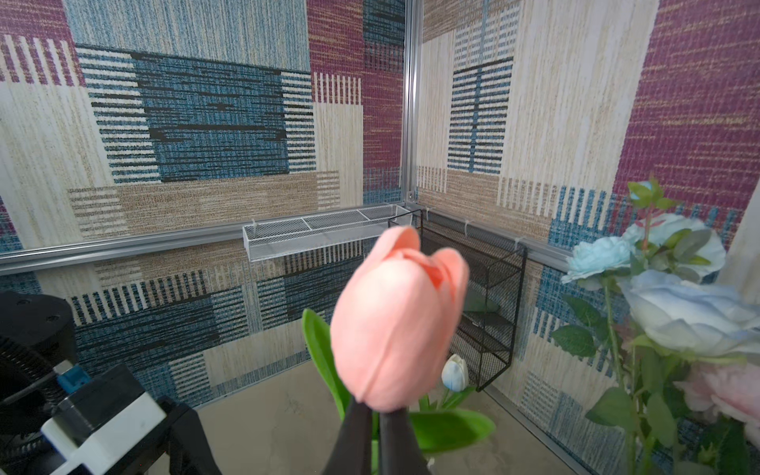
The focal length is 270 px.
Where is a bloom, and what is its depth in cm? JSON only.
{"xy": [603, 254], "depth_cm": 28.6}
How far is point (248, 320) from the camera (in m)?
0.72
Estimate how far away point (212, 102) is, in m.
0.55
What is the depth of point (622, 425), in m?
0.25
